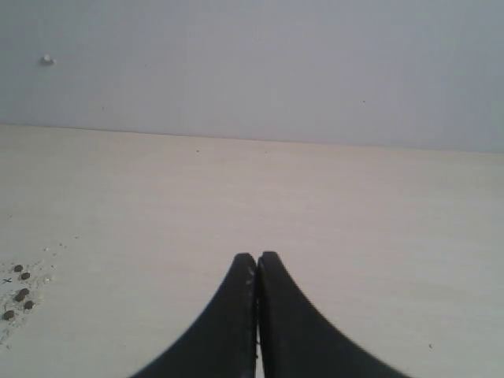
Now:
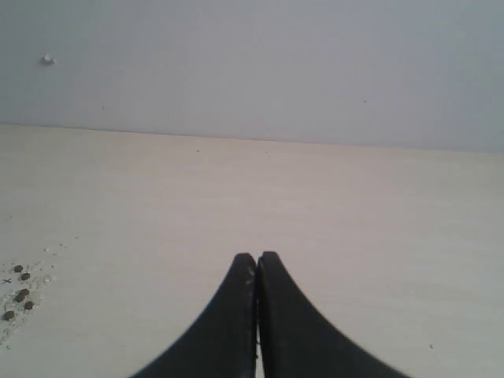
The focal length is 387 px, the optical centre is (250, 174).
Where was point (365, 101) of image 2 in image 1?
[364, 102]
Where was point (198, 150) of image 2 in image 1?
[197, 151]
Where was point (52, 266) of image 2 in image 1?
[52, 266]
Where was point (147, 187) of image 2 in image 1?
[147, 187]
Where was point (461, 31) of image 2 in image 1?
[460, 32]
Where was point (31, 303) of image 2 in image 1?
[31, 303]
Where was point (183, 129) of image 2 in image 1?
[182, 129]
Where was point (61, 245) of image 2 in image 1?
[61, 245]
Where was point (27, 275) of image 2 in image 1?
[27, 274]
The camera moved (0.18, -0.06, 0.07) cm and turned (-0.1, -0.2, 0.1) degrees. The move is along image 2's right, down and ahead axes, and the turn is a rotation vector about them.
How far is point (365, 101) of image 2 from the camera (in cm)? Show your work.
Match in image 1: (364, 102)
Lens distortion: small
With the camera's turn undone = (364, 102) rotated by (0.1, 0.2, -0.1) degrees = (365, 101)
Shift in x = 365 − 365 = 0 px, too small to triangulate
Depth by eye ≈ 63.3 cm
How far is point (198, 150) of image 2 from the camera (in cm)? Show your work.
Match in image 1: (197, 151)
Lens distortion: small
With the camera's turn undone = (197, 151) rotated by (0.1, 0.2, -0.1) degrees = (198, 150)
Shift in x = 198 − 198 = 0 px, too small to triangulate
Depth by eye ≈ 65.0 cm
